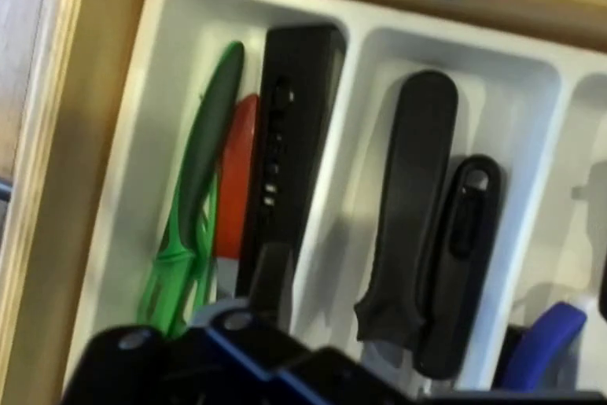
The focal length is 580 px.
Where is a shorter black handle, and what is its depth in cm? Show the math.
Location: (469, 220)
Opposite edges: (436, 378), (482, 156)
Apparent span = √((482 − 436)² + (378 − 156)²) = 227 px
Physical span ≈ 11.0 cm
Depth = focal length × physical span / apparent span = 580 × 11.0 / 227 = 28.1 cm
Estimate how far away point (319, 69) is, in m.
0.271
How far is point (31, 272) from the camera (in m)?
0.234
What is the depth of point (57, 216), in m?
0.244
